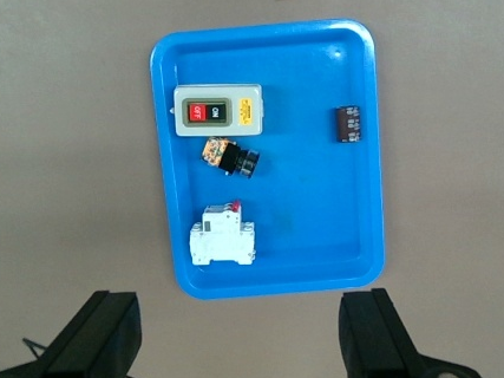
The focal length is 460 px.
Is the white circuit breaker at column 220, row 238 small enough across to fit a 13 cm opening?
Yes

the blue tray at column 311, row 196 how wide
Around 26.2 cm

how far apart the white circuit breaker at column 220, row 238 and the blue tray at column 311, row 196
Around 12.7 cm

